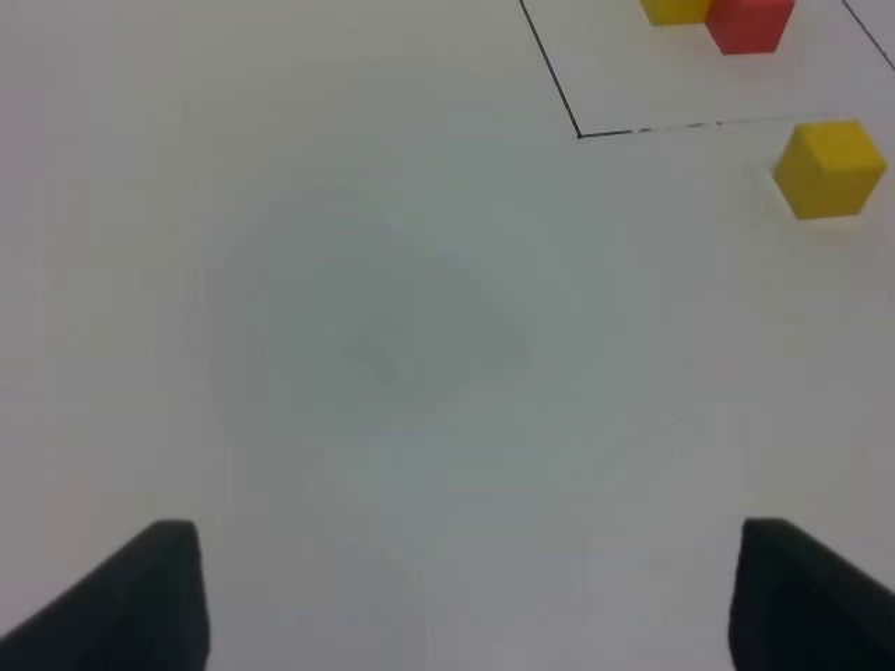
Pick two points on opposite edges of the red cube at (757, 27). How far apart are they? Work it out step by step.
Actual size ~ 5.2 cm
Edge pixels: (708, 27), (785, 27)
Size in pixels = 785 - 708 = 77 px
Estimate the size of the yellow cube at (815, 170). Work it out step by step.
Actual size ~ 6.1 cm
Edge pixels: (775, 173), (885, 166)
Size in pixels = sqrt((885 - 775)**2 + (173 - 166)**2) = 110 px
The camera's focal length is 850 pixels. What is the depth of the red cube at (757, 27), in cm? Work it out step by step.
Distance = focal length * actual size / size in pixels = 850 * 5.2 / 77 = 57.4 cm
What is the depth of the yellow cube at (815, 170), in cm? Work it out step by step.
Distance = focal length * actual size / size in pixels = 850 * 6.1 / 110 = 47.1 cm
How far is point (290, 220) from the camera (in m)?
0.492
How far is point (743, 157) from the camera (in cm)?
53.8
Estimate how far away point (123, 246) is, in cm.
47.5
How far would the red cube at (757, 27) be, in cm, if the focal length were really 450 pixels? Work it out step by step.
Distance = focal length * actual size / size in pixels = 450 * 5.2 / 77 = 30.4 cm
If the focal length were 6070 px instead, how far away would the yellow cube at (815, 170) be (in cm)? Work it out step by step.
Distance = focal length * actual size / size in pixels = 6070 * 6.1 / 110 = 336.6 cm
